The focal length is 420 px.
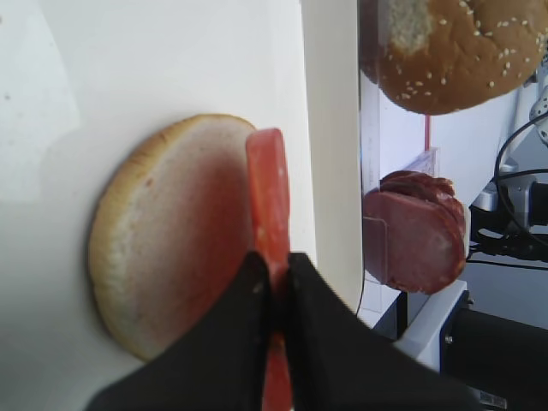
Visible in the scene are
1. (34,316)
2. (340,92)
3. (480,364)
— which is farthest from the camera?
(480,364)

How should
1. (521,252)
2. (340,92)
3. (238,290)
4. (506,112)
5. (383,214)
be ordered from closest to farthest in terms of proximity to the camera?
(238,290) < (340,92) < (383,214) < (506,112) < (521,252)

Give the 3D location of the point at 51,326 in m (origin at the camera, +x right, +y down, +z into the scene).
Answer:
(-0.062, 0.039, 0.117)

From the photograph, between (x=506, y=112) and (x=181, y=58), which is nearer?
(x=181, y=58)

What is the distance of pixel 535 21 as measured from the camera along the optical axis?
0.597ft

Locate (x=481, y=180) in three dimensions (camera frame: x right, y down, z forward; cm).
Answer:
(27.4, -0.7, 56.0)

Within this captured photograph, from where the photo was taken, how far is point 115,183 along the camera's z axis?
0.403 ft

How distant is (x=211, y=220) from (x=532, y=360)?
1.101ft

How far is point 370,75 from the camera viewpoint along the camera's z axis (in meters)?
0.211

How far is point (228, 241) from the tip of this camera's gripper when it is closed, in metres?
0.036

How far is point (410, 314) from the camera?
0.388m

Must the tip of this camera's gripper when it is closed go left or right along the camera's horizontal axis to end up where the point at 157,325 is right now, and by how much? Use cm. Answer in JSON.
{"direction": "left", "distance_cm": 3.7}

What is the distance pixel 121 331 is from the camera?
12.3 centimetres

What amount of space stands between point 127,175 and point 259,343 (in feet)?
0.207

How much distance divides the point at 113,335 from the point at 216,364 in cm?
7.5

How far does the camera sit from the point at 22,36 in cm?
10.3

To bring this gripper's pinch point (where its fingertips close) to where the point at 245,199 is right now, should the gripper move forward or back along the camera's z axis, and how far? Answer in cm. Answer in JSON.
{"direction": "forward", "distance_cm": 3.5}

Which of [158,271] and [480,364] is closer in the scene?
[158,271]

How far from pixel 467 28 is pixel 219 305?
0.530 ft

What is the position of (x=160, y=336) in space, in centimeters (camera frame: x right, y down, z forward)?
(-3.5, 4.7, 13.1)

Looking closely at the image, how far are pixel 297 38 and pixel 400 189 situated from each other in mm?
100

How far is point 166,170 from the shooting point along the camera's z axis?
126 mm

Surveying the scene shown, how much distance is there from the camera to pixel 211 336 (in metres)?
0.075

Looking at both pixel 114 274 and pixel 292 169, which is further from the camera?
pixel 292 169

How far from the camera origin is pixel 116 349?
0.135 m

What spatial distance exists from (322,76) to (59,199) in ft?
0.429

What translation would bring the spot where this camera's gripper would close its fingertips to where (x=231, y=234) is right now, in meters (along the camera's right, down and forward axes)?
(-0.017, -0.010, 0.031)
